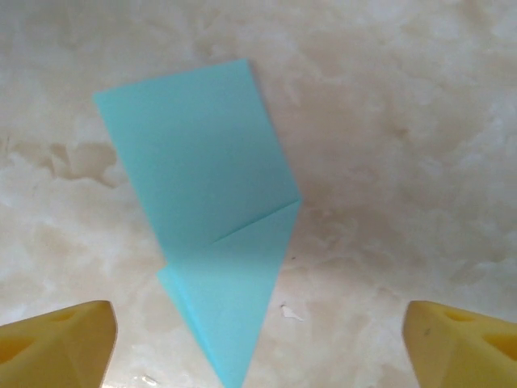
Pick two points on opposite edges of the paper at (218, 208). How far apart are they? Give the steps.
Actual size: about 16.1 cm
Edge pixels: (171, 76), (261, 324)
Size in pixels = sqrt((261 - 171)^2 + (324 - 76)^2) = 264 px
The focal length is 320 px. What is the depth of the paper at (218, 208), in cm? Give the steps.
Distance = focal length * actual size / size in pixels = 320 * 16.1 / 264 = 19.5 cm
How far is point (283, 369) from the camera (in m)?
0.200
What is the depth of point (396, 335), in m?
0.215
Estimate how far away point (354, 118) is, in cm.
23.1
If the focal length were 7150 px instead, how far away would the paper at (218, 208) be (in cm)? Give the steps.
Distance = focal length * actual size / size in pixels = 7150 * 16.1 / 264 = 436.0 cm
